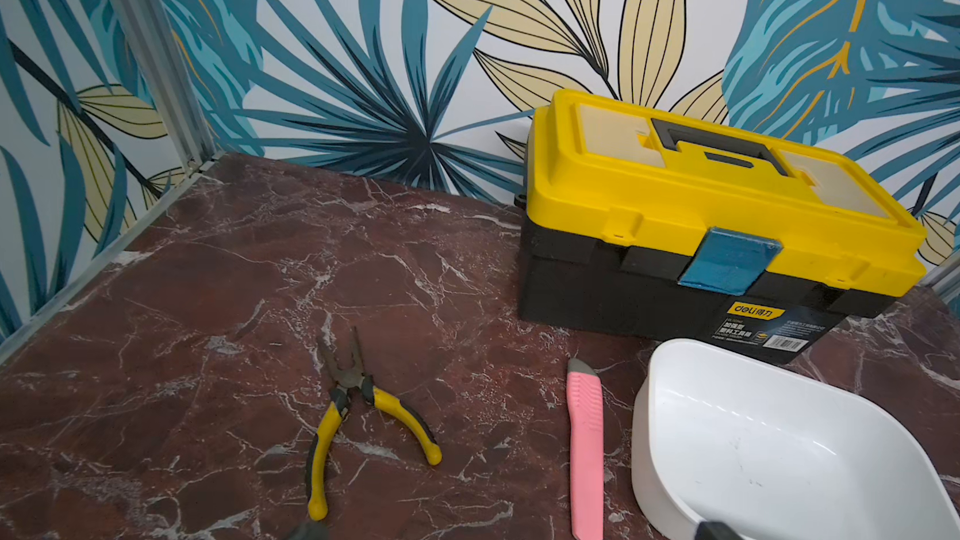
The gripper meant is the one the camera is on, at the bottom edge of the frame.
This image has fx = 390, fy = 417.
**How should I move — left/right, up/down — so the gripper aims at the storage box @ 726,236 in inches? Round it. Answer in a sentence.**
To face the storage box @ 726,236 head-on, the hand should translate 7 inches to the right and 0 inches up.

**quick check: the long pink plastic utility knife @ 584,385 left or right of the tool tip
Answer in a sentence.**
Measured against the claw, the long pink plastic utility knife lies right.

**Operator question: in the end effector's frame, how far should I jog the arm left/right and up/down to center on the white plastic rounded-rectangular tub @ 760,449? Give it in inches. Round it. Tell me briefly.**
Shift 10 inches to the right and 7 inches down.

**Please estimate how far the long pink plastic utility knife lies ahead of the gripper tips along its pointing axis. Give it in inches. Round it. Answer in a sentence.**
For the fingertips to be even with the long pink plastic utility knife, the arm must advance 10 inches.

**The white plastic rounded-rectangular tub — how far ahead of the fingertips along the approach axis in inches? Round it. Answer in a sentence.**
Depth-wise, along the approach, the white plastic rounded-rectangular tub lies in front of the fingers by 9 inches.

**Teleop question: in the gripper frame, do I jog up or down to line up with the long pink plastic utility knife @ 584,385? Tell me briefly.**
The gripper should go down.

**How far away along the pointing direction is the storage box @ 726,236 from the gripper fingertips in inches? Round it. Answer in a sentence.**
The approach depth from the fingertips to the storage box @ 726,236 is about 10 inches.

